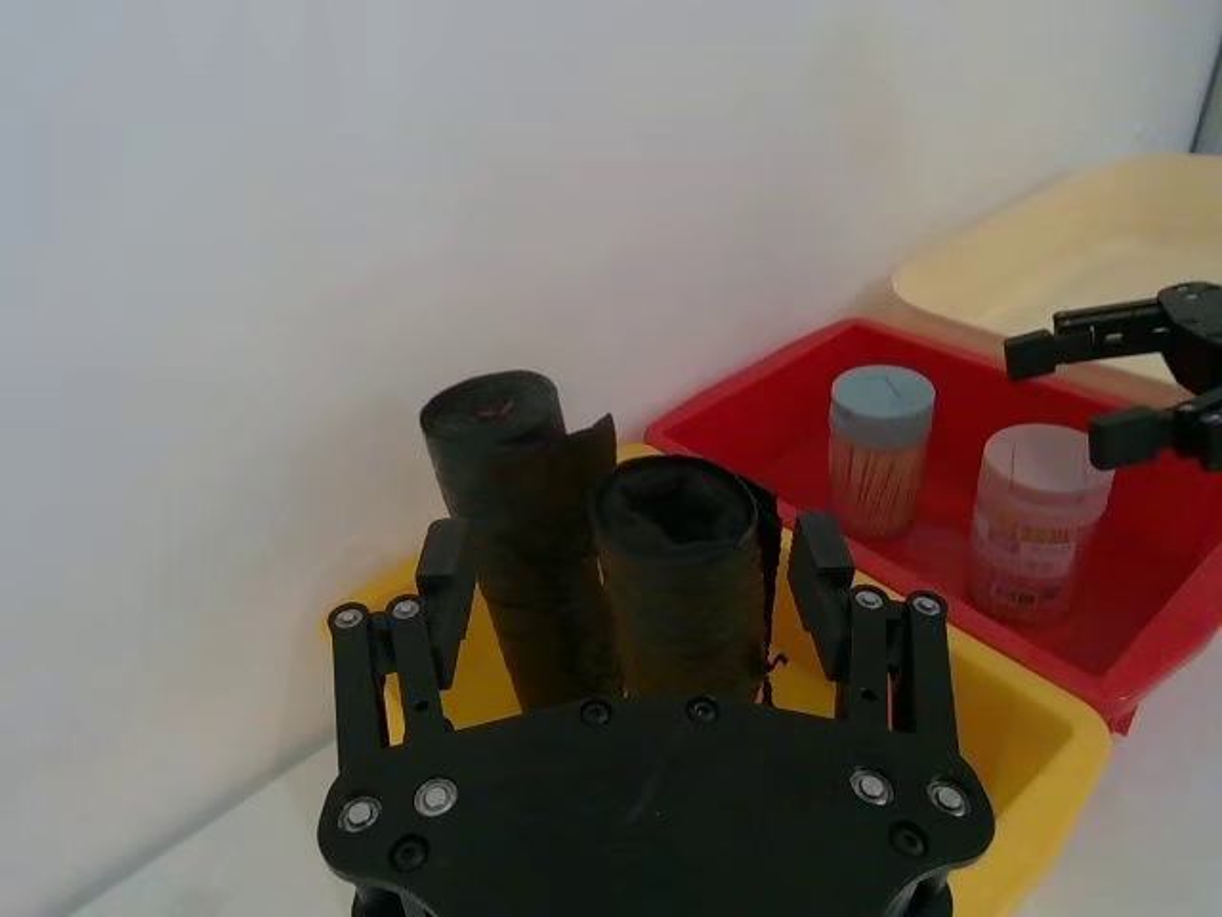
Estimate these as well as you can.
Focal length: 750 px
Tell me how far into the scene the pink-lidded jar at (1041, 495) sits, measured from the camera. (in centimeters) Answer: 29.9 cm
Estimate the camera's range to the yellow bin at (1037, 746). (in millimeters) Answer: 244 mm
